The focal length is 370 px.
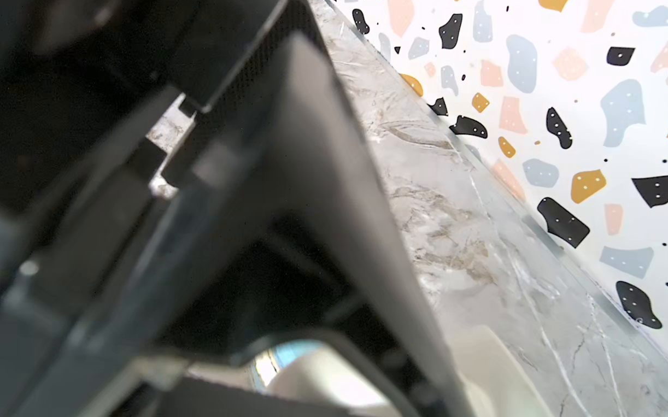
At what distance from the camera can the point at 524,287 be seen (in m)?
0.42

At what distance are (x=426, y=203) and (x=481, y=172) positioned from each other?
98 millimetres

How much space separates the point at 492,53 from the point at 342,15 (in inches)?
10.84

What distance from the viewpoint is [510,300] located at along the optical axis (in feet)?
1.33

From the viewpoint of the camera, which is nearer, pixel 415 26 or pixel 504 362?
pixel 504 362

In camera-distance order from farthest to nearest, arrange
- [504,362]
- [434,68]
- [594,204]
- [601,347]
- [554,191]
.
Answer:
[434,68]
[554,191]
[594,204]
[601,347]
[504,362]

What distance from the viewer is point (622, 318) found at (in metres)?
0.44

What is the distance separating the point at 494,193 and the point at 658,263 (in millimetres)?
152

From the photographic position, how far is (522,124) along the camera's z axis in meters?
0.47

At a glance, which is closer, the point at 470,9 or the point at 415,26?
the point at 470,9

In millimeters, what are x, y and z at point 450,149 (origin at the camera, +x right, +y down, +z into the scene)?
(142, -70, 502)

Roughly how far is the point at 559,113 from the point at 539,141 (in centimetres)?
3.6

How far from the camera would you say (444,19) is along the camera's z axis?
19.78 inches

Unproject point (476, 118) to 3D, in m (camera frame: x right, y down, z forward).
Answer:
(0.177, -0.109, 0.514)

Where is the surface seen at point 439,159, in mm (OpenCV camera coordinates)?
(126, -57, 489)

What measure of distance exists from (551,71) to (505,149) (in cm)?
9.8

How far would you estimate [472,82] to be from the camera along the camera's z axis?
0.50m

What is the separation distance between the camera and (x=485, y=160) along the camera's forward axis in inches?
20.71

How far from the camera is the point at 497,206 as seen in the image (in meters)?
0.47

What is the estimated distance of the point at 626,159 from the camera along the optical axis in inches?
15.95

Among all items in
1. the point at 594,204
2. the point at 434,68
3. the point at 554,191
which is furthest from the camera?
the point at 434,68

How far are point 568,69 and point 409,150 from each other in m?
0.17
